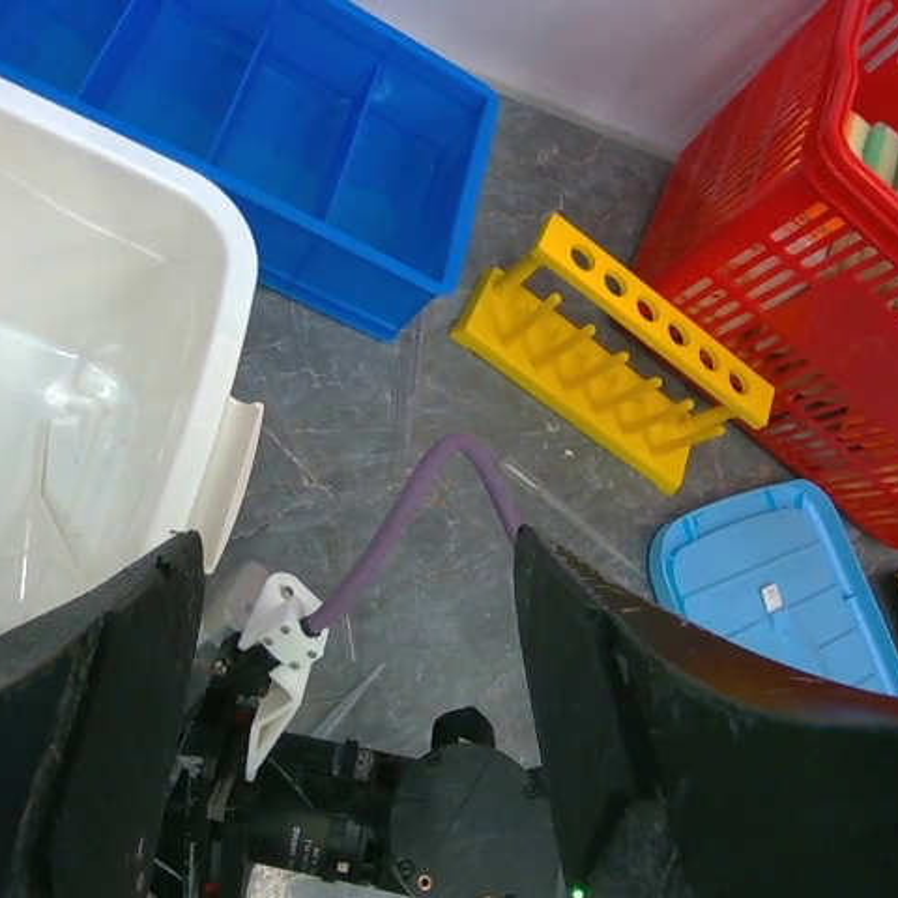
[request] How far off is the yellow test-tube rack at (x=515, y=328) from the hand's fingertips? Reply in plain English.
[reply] 439 mm from the fingertips.
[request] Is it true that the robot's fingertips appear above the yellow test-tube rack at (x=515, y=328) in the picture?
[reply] No.
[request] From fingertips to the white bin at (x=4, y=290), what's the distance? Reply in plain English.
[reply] Roughly 337 mm.
